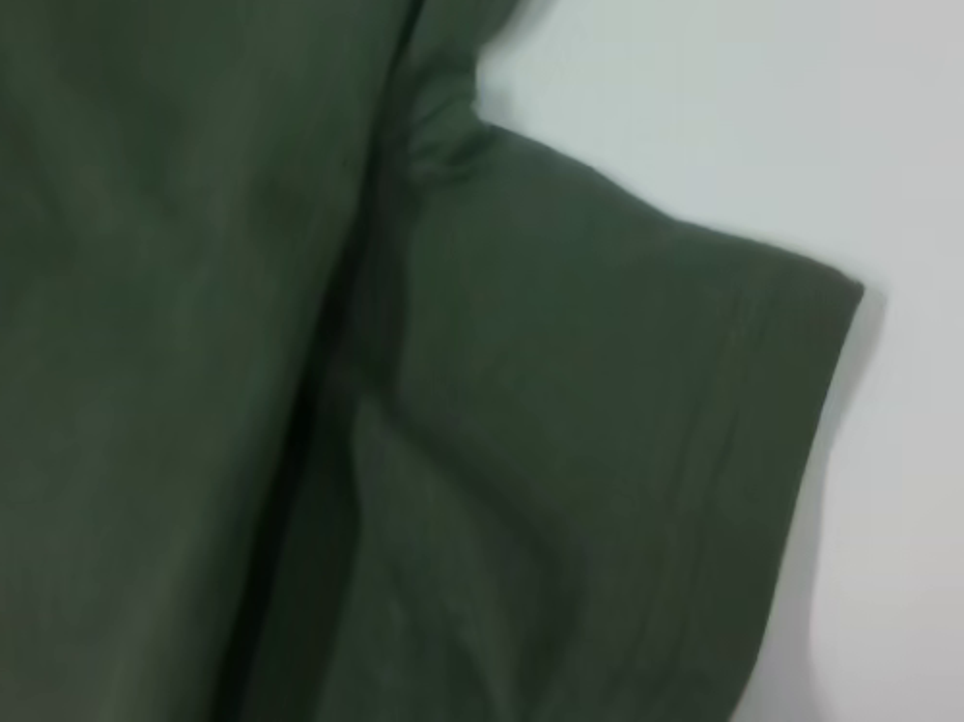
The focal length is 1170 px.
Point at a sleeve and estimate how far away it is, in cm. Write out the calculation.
Pixel: (567, 388)
Edge pixels: (356, 241), (830, 376)
Size in pixels = sqrt((830 - 356)^2 + (376 - 241)^2) = 493 px
True size: about 9.5 cm
Depth = focal length * true size / size in pixels = 1170 * 9.5 / 493 = 22.5 cm
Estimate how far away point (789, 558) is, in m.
0.209
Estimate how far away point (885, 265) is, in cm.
22.6
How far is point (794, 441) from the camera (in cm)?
21.5
